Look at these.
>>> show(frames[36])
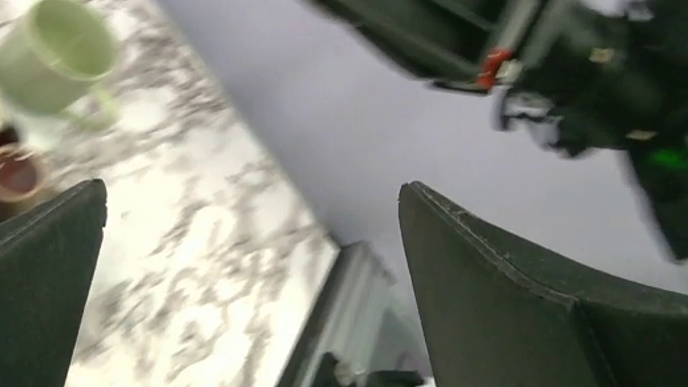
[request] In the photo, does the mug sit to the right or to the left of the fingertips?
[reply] left
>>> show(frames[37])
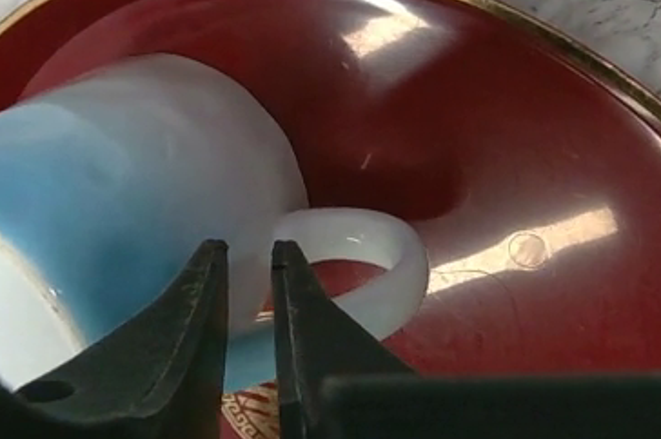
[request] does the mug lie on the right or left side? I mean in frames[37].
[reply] left
